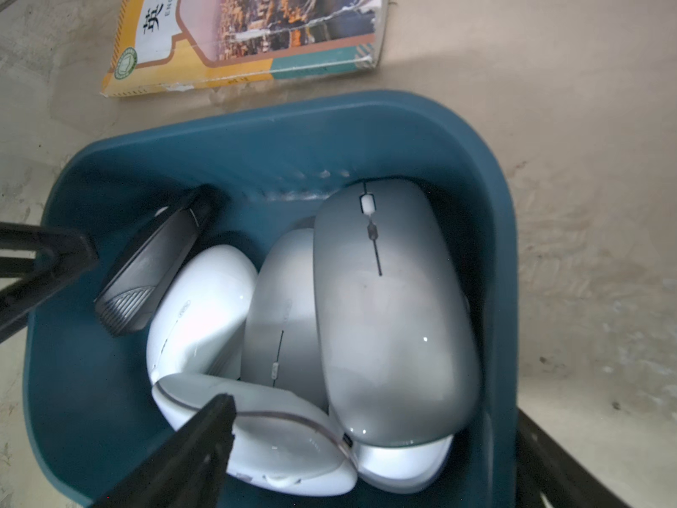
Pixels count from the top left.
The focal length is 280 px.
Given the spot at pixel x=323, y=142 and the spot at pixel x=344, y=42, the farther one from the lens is the spot at pixel x=344, y=42.
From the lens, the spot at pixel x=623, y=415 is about 0.110 metres away.
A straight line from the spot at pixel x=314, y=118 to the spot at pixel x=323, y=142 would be 0.015 metres long.
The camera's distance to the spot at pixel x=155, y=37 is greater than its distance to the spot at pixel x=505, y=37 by 0.108 metres.
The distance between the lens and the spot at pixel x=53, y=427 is 0.171 metres.
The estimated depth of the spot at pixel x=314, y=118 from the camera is 0.113 metres.
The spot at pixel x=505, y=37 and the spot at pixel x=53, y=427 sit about 0.313 metres from each other.
